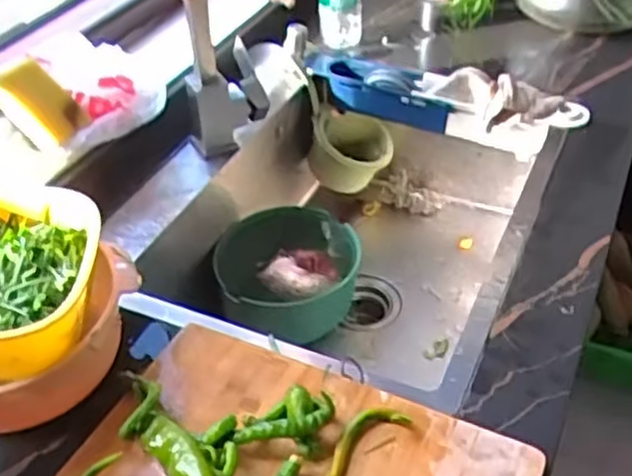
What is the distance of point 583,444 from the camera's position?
4.364ft

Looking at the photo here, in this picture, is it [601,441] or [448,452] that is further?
[601,441]

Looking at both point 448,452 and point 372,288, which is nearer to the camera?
point 448,452

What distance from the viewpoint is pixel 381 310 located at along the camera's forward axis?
3.395 ft

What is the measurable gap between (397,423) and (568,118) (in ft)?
1.817

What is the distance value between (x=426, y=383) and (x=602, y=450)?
22.92 inches

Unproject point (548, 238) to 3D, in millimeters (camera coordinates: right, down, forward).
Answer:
(262, 1, 841)

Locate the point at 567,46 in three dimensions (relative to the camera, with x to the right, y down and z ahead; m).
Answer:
(0.388, -0.294, 1.167)

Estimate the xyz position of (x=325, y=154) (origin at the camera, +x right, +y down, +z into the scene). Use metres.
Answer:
(0.014, -0.123, 1.101)

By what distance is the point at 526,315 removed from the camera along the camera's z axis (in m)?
0.721

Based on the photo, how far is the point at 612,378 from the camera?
1425mm

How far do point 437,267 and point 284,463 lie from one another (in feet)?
1.832

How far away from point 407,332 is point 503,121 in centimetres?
30.8

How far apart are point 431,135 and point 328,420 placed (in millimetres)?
598

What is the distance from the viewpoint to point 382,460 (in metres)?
0.573

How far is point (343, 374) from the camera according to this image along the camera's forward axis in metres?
0.646

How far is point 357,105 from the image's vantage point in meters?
1.106

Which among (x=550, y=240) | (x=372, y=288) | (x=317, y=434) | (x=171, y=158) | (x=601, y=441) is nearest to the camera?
(x=317, y=434)

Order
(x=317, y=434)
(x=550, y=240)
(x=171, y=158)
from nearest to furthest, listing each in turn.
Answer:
(x=317, y=434) < (x=550, y=240) < (x=171, y=158)

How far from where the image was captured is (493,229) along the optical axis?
3.644 ft

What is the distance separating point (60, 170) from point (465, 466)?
56.1 centimetres

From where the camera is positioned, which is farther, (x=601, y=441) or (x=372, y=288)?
(x=601, y=441)

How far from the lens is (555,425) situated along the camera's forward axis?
0.635m
